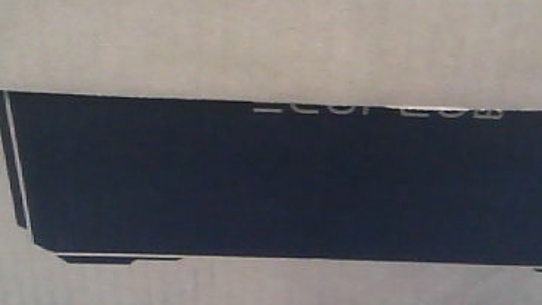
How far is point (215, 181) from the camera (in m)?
0.257
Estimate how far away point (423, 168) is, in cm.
25.3
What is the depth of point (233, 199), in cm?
26.1
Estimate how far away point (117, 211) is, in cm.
26.2
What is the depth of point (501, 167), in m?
0.253
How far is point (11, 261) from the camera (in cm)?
27.5
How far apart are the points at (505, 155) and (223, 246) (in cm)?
10.8
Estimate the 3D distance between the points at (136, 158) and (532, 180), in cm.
14.0
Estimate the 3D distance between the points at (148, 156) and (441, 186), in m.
0.104
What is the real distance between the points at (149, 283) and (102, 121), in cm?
7.4
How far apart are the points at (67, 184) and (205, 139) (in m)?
0.053
